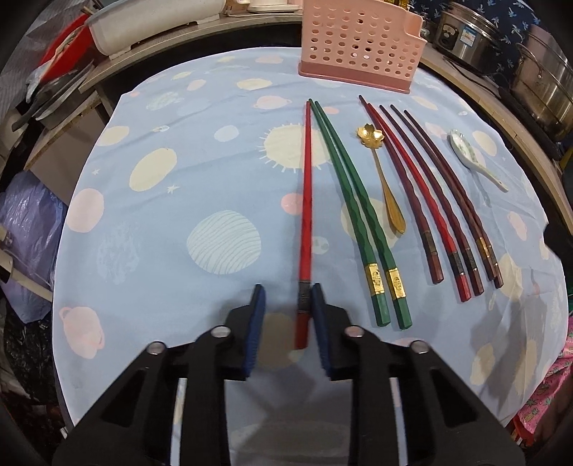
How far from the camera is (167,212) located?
0.150 m

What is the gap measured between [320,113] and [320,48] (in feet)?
0.429

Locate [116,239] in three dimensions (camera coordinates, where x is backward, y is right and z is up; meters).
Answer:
(-0.138, -0.137, -0.006)

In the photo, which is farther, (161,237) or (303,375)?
(161,237)

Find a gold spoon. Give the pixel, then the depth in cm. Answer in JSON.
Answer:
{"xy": [393, 209], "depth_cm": 15.4}

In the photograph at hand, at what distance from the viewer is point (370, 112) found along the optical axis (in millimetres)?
217

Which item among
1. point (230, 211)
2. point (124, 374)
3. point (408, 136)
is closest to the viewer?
point (124, 374)

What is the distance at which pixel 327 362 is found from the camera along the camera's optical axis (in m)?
0.068

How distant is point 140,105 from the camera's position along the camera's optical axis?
0.772 ft

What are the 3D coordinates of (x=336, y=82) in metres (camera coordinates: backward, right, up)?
(-0.254, 0.071, 0.213)

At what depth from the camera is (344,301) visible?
0.410 feet

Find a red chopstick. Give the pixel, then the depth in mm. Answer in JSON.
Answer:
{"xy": [306, 201], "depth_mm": 157}

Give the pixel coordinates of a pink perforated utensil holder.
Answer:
[358,42]

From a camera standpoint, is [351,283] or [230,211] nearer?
[351,283]

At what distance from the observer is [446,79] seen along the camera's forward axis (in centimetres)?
33.0

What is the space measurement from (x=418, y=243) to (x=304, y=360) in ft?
0.375

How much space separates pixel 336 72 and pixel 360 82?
0.039m

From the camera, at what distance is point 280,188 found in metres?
0.162

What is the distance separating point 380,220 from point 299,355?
10.7 centimetres

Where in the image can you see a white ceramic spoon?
(472,157)

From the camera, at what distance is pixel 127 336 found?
106 mm

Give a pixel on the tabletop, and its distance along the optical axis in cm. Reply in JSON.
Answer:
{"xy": [150, 229], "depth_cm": 14.4}
